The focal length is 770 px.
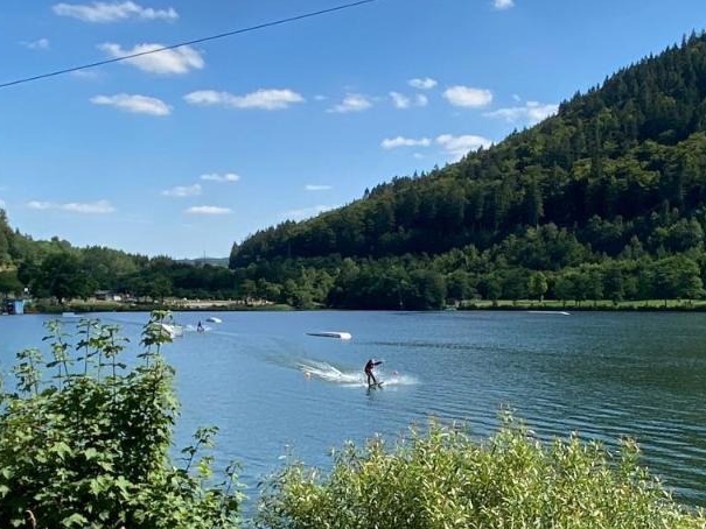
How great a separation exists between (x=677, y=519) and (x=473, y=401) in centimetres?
3547

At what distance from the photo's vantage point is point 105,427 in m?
9.00

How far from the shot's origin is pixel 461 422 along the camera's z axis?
47.0ft

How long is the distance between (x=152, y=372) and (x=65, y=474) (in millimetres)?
1513

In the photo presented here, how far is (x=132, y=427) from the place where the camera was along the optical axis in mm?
9104

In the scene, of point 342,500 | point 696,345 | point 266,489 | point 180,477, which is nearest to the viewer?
point 180,477

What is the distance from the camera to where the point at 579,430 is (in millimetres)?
35128

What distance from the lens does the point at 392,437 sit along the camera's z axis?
3552cm

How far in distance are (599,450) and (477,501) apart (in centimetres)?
305

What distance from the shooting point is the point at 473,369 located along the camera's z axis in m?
62.8

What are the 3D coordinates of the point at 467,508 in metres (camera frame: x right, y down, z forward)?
(1.63, 3.48, 10.56)

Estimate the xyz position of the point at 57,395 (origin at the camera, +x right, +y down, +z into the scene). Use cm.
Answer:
(-357, 161, 926)

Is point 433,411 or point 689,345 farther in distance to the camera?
point 689,345

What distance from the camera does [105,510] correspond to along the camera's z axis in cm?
855

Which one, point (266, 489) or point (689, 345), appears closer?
point (266, 489)

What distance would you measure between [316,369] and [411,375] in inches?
352

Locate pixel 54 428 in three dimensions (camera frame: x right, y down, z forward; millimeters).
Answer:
(-3450, 1917, 8805)

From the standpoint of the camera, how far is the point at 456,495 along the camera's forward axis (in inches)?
440

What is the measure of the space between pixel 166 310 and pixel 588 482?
658cm

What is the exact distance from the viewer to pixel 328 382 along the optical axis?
5731cm

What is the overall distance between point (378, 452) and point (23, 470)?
6.73 meters

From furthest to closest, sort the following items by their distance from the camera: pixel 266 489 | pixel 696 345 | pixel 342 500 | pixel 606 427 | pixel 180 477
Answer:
pixel 696 345
pixel 606 427
pixel 266 489
pixel 342 500
pixel 180 477

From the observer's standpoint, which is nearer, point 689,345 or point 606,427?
point 606,427
